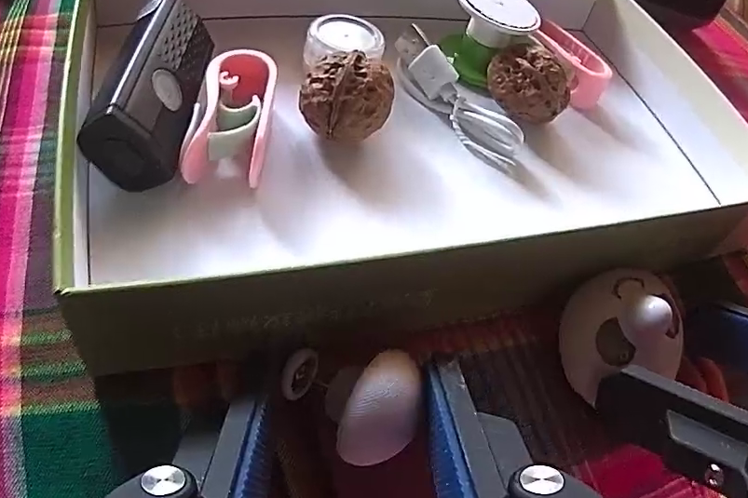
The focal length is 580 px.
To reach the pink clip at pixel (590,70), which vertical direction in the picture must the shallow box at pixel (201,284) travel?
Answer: up
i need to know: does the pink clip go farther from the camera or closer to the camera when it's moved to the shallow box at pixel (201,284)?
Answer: closer
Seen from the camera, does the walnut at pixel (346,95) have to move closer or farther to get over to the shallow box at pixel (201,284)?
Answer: closer
